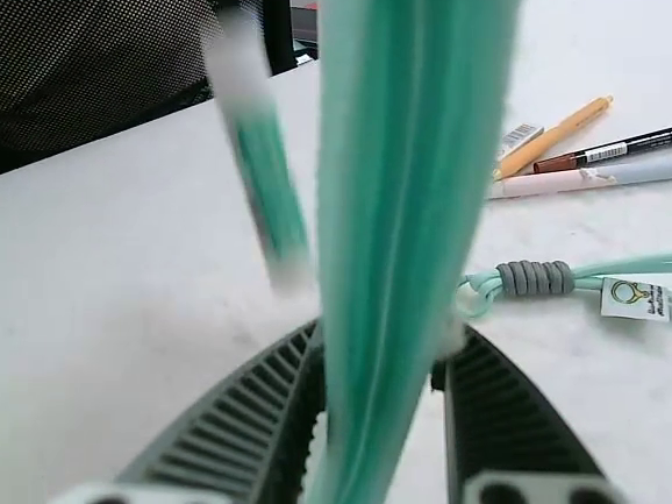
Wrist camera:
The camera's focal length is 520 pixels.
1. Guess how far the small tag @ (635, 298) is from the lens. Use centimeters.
25.6 cm.
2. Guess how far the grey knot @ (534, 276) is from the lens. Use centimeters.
27.4 cm.
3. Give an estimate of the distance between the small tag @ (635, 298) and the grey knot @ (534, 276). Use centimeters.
4.7 cm.
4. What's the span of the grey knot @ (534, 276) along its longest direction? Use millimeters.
36 mm.
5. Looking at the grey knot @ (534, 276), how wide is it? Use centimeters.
1.8 cm.
